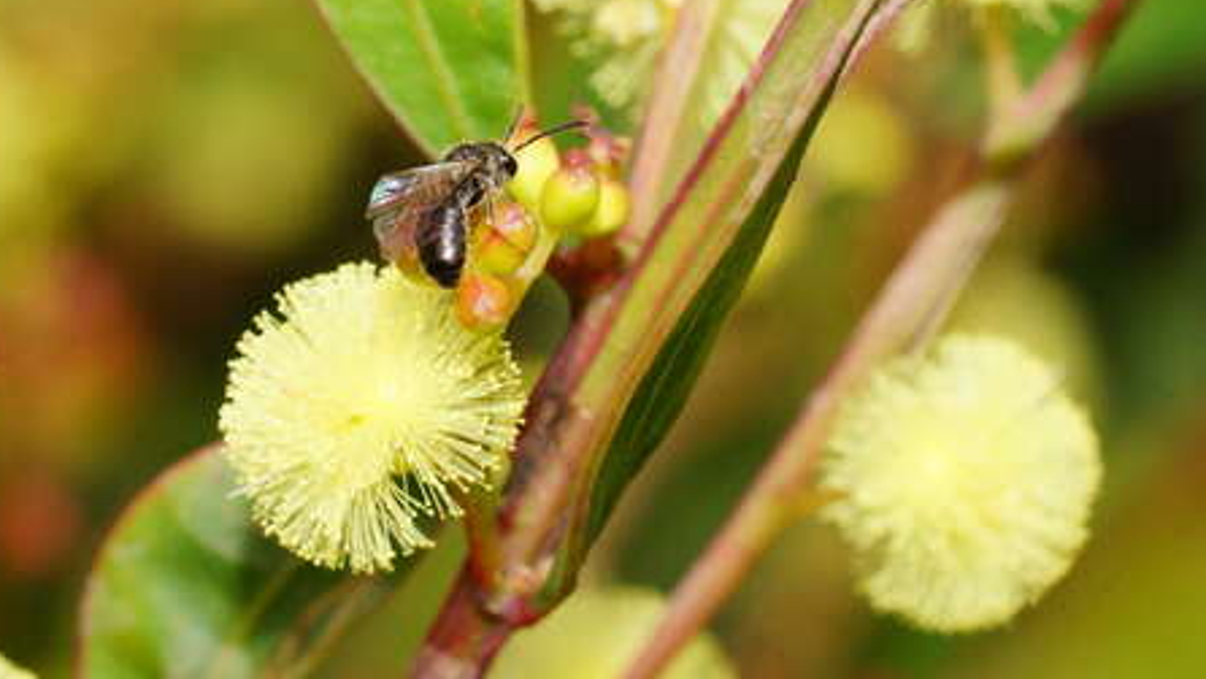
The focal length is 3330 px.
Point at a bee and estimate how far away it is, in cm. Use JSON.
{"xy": [444, 204], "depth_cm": 11.1}
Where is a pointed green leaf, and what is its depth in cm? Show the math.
Position in the image: (688, 344)
Edges: (580, 545), (823, 101)
Span in the image = sqrt((823 - 580)^2 + (545 - 101)^2) = 506 px
Physical span: about 1.7 cm
Distance = focal length * physical span / span in the image = 3330 * 1.7 / 506 = 11.2 cm
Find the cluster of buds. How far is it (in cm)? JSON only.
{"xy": [539, 220], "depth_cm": 11.3}
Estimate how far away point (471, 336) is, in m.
0.111
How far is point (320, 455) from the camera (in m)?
0.111
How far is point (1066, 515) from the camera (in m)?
0.127
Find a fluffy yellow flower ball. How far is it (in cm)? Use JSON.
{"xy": [366, 415], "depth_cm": 11.1}
